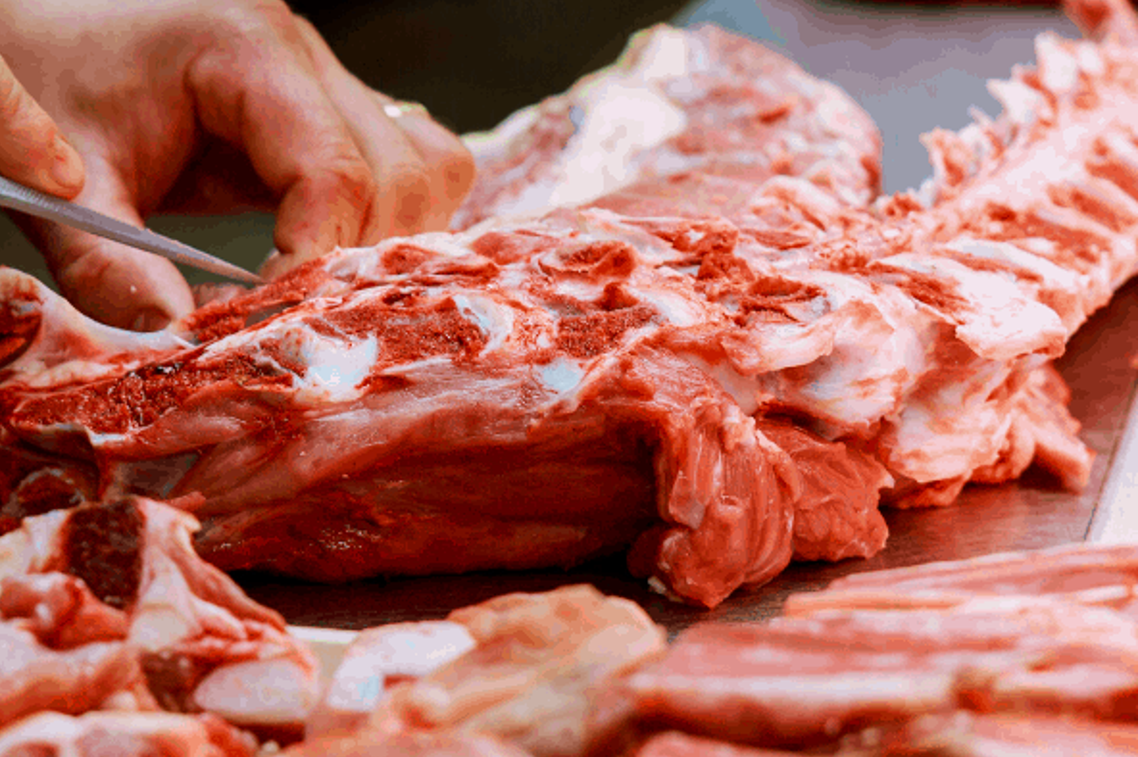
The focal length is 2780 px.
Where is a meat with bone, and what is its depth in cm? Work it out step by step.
Pixel: (158, 608)
Edge pixels: (8, 535), (312, 692)
Span in pixels = √((312 − 8)² + (692 − 535)²) = 342 px
Actual span ≈ 8.2 cm
Distance from the camera = focal length × actual span ÷ span in pixels = 2780 × 8.2 ÷ 342 = 66.7 cm
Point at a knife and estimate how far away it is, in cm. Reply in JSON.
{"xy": [2, 191], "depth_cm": 82.9}
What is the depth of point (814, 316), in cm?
77.6
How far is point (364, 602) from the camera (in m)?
0.783
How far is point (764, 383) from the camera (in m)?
0.776
